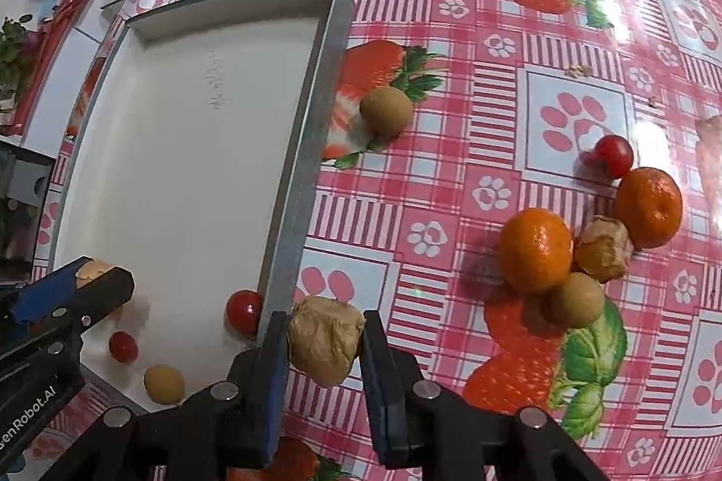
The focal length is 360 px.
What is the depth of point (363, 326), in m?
0.109
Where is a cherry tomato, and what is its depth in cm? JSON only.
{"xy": [242, 309], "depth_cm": 18.3}
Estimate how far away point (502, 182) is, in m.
0.167
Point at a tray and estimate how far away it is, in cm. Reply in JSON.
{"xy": [197, 157], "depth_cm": 23.1}
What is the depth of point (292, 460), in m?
0.181
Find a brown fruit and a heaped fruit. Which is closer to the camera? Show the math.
Brown fruit: pixel (388, 110), depth ≈ 17.3 cm
Heaped fruit: pixel (536, 241), depth ≈ 13.0 cm
Comparison: 13.0 < 17.3
Closer: heaped fruit
